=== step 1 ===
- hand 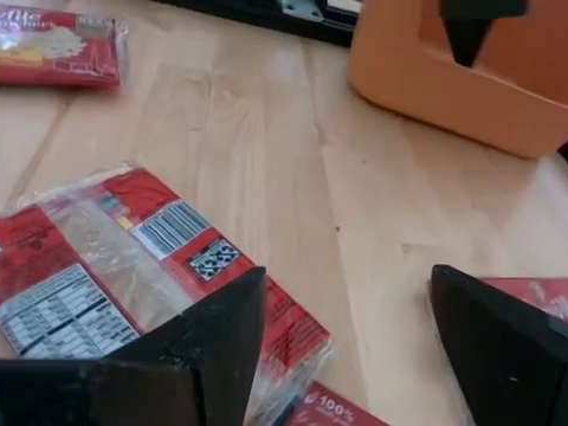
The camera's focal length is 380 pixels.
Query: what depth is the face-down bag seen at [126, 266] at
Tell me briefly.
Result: I'd say 18.6 cm.
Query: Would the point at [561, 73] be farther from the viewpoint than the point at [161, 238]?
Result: Yes.
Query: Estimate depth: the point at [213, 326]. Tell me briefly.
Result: The depth is 7.0 cm.
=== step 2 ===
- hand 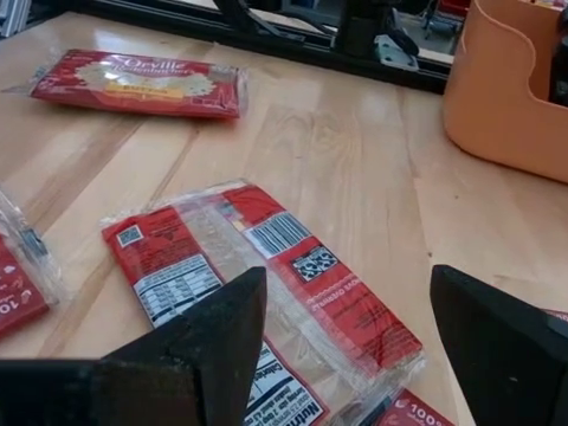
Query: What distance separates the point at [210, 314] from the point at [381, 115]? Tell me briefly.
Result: Straight line: 36.7 cm.
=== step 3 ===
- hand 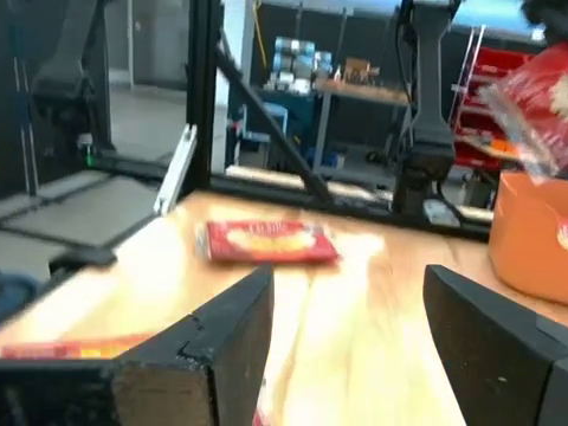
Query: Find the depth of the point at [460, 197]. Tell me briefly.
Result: About 330.9 cm.
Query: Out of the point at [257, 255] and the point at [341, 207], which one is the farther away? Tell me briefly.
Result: The point at [341, 207] is further.
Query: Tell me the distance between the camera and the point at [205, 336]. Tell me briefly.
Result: I'd say 6.6 cm.
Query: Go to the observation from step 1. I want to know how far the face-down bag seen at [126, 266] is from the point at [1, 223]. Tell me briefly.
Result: Somewhere around 6.7 cm.
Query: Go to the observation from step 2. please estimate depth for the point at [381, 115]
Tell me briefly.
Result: Maybe 40.0 cm.
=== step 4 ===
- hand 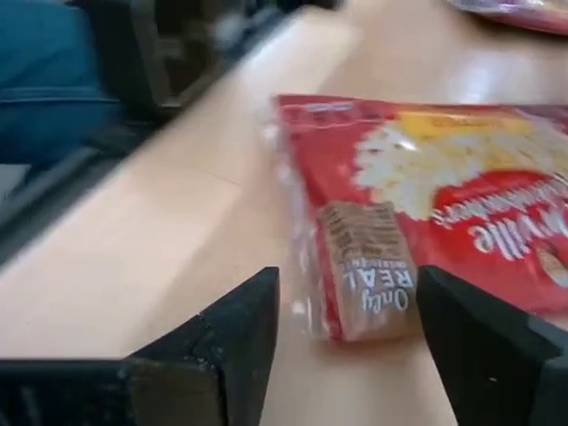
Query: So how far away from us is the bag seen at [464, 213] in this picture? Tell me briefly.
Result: The bag seen at [464, 213] sits about 12.3 cm away.
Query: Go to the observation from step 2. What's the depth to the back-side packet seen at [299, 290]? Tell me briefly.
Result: 19.6 cm or so.
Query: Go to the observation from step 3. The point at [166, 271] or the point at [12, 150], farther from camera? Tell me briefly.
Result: The point at [12, 150], by depth.
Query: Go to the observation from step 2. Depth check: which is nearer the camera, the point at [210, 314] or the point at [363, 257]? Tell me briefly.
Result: That would be the point at [210, 314].
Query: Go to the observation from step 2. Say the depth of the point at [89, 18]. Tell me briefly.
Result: Approximately 47.4 cm.
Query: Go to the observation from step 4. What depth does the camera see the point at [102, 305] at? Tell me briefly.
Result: It's about 10.4 cm away.
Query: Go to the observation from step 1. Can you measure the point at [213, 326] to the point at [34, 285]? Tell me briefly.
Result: ~14.3 cm
